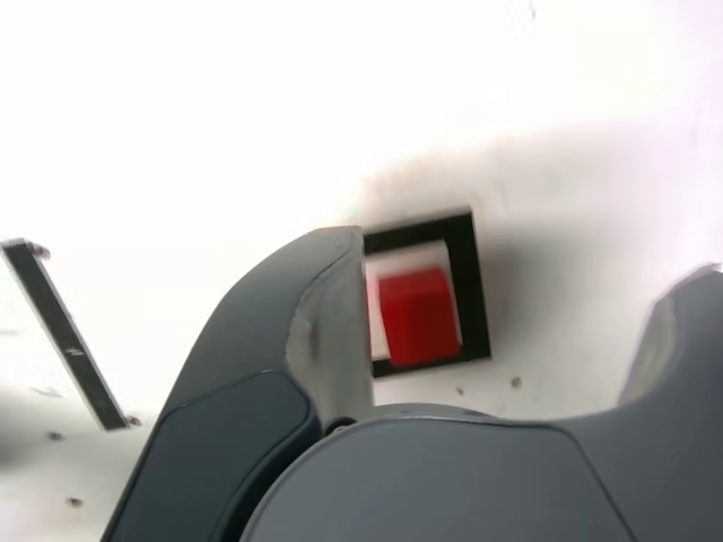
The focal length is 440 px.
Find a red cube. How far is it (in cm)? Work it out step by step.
Position in the image: (417, 316)
Opposite edges: (409, 271), (427, 361)
Span in pixels = √((427 − 409)² + (361 − 271)²) = 92 px
Physical span ≈ 5.4 cm
Depth = focal length × physical span ÷ span in pixels = 440 × 5.4 ÷ 92 = 25.8 cm
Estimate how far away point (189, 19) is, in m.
0.224
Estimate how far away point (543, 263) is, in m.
0.270
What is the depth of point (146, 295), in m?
0.282
